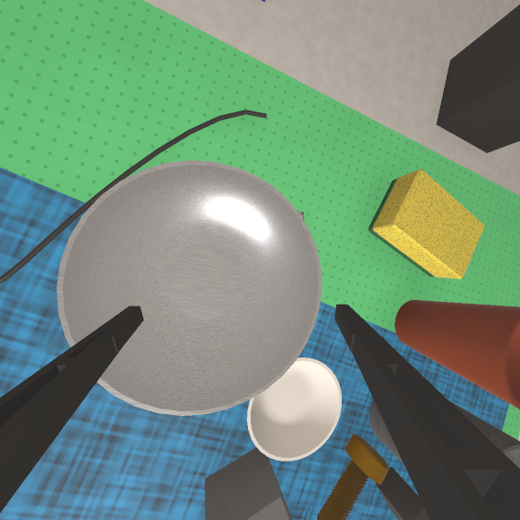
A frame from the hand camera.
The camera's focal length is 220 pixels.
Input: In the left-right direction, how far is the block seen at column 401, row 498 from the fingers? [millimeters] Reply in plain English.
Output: From here, 155 millimeters right.
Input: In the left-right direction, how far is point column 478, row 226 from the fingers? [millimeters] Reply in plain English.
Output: From here, 251 millimeters right.
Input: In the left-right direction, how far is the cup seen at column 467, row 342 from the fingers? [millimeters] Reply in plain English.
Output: From here, 178 millimeters right.
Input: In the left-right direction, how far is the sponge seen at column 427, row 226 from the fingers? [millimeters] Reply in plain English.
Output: From here, 180 millimeters right.
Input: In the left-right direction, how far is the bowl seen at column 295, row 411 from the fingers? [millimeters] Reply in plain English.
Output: From here, 44 millimeters right.
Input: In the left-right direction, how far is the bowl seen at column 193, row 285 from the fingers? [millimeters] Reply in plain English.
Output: From here, 50 millimeters left.
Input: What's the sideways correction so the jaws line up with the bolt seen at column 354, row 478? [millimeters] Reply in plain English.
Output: 101 millimeters right to line up with the bolt seen at column 354, row 478.
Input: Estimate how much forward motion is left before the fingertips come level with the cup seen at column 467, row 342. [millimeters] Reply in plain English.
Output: 67 millimeters ahead.
